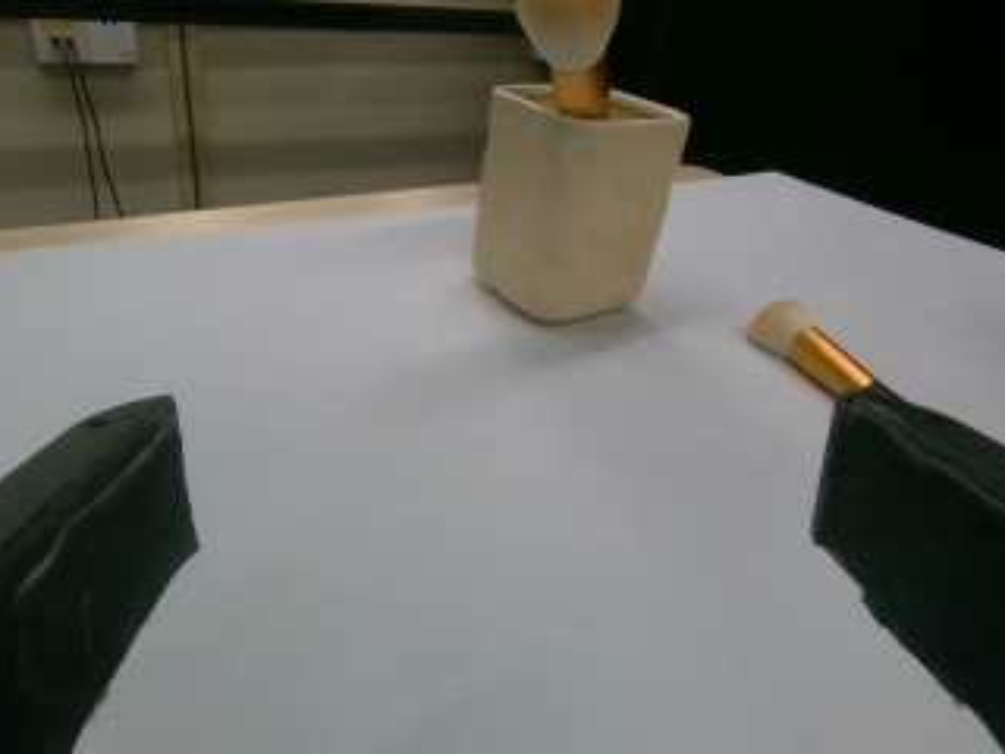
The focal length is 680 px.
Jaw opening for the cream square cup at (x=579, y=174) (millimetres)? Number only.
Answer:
96
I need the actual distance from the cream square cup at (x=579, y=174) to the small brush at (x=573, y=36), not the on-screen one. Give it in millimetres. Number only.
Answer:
63
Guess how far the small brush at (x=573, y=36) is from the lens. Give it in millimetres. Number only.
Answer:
274
